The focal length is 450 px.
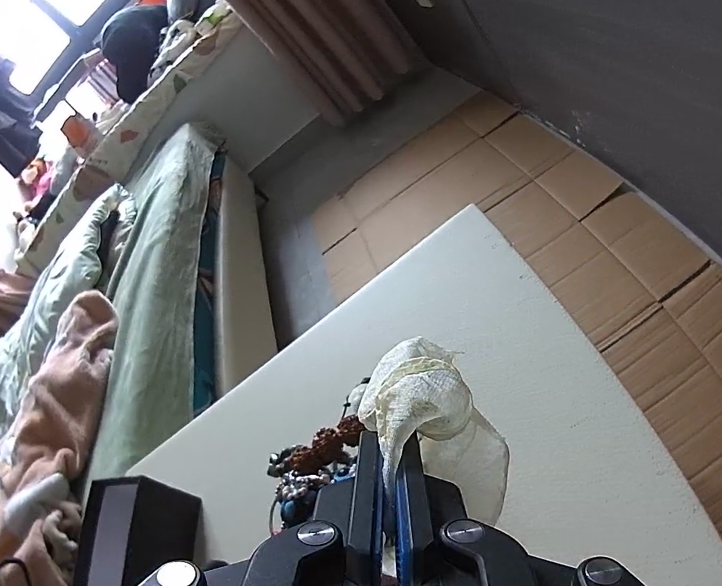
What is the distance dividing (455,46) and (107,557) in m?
1.40

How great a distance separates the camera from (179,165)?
113.9 centimetres

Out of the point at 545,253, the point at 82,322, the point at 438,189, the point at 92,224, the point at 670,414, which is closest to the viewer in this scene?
the point at 670,414

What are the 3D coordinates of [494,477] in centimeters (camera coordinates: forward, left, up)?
(11.8, -3.8, -5.3)

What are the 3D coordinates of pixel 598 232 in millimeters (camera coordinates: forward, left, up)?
(743, -438, 119)

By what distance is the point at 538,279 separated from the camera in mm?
241

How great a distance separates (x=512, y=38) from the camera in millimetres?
800

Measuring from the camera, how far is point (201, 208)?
1078 millimetres

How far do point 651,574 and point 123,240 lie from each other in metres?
1.07

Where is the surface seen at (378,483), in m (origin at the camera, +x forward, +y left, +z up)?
(0.098, -0.004, -0.045)

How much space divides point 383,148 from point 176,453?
3.990 ft

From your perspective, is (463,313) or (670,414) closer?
(463,313)

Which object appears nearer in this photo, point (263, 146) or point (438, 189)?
point (438, 189)

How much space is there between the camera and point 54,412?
0.51 meters

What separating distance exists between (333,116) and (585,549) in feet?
5.20

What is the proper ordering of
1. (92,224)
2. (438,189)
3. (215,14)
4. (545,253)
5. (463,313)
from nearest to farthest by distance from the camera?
(463,313) < (545,253) < (92,224) < (438,189) < (215,14)

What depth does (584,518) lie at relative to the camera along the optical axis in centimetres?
15.7

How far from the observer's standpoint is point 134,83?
5.151 ft

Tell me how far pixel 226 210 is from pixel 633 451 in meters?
1.21

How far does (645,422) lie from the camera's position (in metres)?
0.16

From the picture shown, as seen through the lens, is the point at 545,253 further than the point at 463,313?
Yes

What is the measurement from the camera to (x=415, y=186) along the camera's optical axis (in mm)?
1170

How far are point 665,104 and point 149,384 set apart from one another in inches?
31.94
